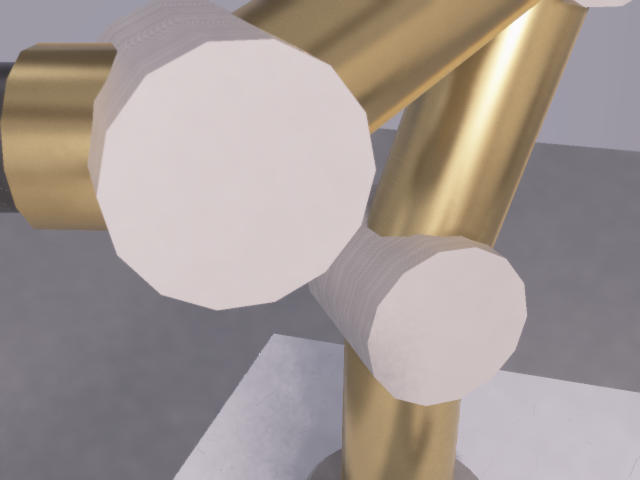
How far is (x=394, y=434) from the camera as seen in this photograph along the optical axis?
497 mm

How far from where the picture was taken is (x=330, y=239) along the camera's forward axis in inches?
11.94

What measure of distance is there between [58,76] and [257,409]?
1.525 feet

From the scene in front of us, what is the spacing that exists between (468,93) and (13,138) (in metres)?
0.236

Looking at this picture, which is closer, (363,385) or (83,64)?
(83,64)

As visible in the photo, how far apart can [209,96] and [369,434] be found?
30.1 centimetres

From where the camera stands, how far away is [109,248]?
10.773 ft

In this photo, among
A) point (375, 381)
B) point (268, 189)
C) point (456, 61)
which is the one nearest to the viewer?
point (268, 189)

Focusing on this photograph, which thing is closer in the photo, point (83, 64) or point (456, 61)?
point (83, 64)

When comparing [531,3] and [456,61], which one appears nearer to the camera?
[456,61]

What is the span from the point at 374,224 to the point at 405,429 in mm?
130

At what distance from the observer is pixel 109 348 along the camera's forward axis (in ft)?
8.445

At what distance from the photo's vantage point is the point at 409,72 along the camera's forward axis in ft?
1.122

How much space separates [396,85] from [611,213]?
3601 millimetres

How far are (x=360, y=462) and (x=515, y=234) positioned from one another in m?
3.055

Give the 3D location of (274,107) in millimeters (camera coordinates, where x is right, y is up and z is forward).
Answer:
(-16, 45, 276)

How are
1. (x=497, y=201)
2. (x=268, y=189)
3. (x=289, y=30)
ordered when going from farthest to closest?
1. (x=497, y=201)
2. (x=289, y=30)
3. (x=268, y=189)

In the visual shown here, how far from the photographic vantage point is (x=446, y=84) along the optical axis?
433mm

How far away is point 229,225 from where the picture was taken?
287 millimetres

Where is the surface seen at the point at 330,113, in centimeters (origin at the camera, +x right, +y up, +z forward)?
(0.4, 4.5, 28.3)

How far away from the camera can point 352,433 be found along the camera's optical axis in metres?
0.519

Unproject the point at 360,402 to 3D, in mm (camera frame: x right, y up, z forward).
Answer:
(25, -102, 502)

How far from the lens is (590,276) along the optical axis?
3.089m
